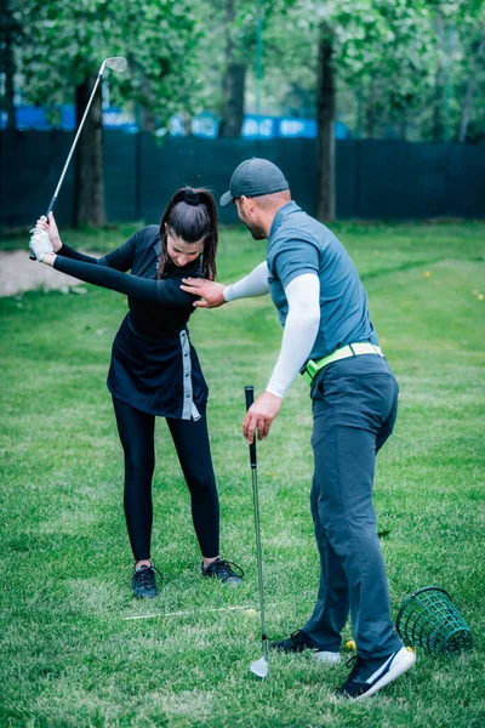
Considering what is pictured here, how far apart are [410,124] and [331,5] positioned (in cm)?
2647

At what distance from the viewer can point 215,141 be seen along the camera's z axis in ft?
88.5

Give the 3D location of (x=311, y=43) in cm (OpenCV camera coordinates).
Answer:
(213, -996, 3338)

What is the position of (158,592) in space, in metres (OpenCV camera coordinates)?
(-0.40, 1.08, 5.08)

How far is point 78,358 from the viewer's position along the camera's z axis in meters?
11.6

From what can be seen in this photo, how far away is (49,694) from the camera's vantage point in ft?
13.1

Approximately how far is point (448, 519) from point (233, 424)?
2779 mm

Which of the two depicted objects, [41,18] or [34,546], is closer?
[34,546]

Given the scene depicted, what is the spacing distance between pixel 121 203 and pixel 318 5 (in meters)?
8.96

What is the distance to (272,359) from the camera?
1159 centimetres

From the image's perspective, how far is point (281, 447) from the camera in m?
7.90

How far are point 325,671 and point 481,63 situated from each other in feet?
118

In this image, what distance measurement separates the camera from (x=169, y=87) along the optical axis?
917 inches

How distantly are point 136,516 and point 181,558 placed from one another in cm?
56

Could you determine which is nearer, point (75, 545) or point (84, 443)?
point (75, 545)

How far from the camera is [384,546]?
566 centimetres

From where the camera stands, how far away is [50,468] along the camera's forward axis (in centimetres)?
726

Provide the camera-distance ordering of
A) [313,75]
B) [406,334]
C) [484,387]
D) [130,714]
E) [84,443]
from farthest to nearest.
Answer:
[313,75] > [406,334] > [484,387] > [84,443] > [130,714]

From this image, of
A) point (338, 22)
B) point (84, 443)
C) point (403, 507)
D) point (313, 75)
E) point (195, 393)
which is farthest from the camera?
point (313, 75)

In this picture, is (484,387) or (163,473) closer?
(163,473)

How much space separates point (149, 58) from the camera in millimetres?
20672

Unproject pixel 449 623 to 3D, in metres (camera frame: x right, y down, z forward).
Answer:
(0.84, 1.05, 4.35)

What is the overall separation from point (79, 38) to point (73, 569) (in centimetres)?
1373
